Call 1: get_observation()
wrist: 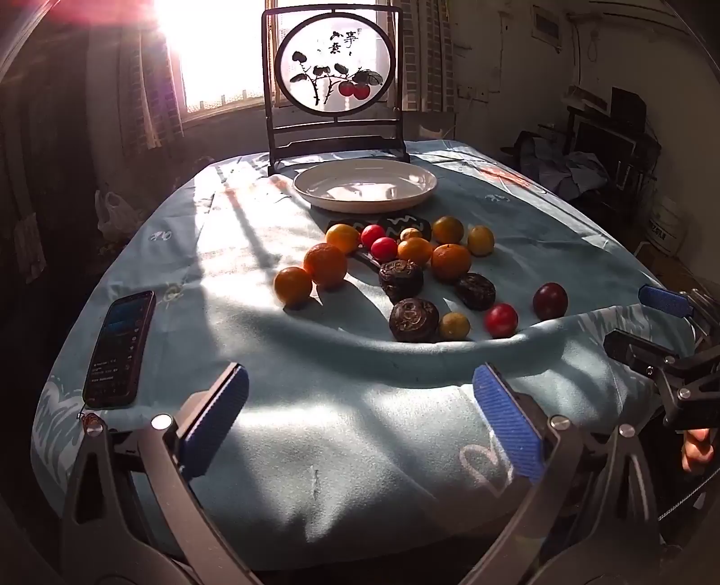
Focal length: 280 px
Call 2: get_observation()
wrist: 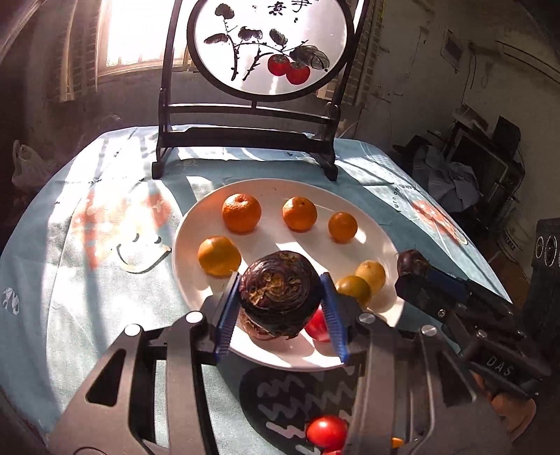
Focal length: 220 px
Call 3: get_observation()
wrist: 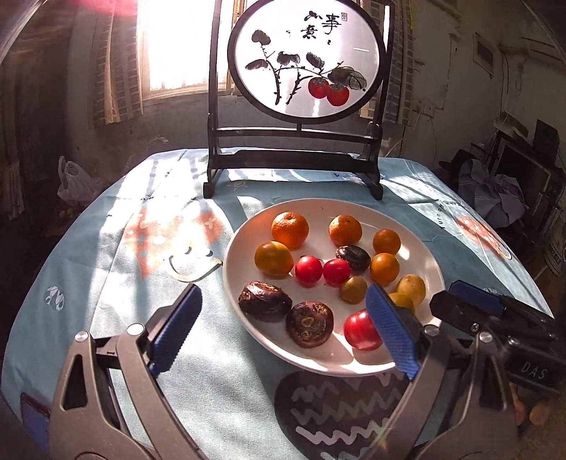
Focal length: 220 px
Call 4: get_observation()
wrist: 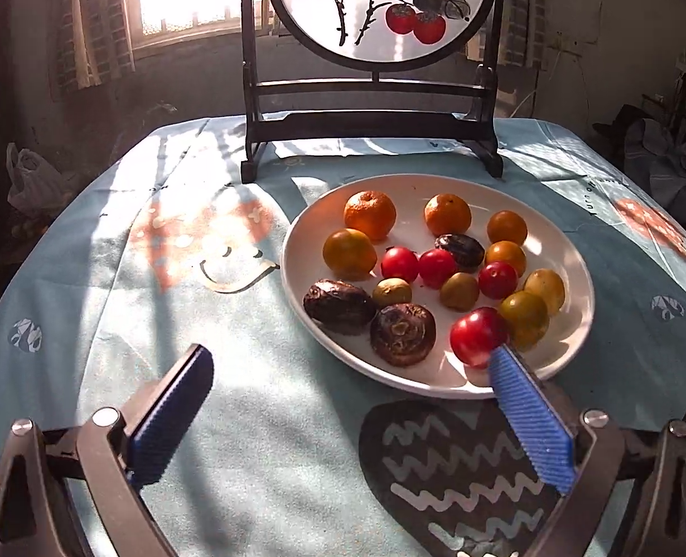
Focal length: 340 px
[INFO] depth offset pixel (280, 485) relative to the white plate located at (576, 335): -3.4 centimetres
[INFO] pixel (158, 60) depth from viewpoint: 82.9 centimetres
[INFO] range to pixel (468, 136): 47.2 centimetres
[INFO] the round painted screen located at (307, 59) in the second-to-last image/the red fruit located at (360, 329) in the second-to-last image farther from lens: the round painted screen
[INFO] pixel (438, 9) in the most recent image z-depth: 33.0 centimetres
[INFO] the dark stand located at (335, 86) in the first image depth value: 57.3 centimetres
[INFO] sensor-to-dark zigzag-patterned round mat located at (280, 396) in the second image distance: 13.3 centimetres
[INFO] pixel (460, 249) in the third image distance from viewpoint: 28.2 centimetres
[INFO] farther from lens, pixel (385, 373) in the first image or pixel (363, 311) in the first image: pixel (363, 311) in the first image
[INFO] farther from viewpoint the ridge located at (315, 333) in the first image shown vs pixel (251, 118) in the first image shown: pixel (251, 118) in the first image shown
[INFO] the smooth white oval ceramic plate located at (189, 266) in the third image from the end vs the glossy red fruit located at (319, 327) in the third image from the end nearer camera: the glossy red fruit
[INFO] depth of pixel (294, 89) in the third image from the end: 35.1 centimetres
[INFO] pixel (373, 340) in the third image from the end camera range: 6.5 centimetres
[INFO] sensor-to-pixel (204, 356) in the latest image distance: 10.7 centimetres
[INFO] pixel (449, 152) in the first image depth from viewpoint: 73.2 centimetres
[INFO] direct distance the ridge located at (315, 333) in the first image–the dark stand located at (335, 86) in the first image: 64.9 centimetres
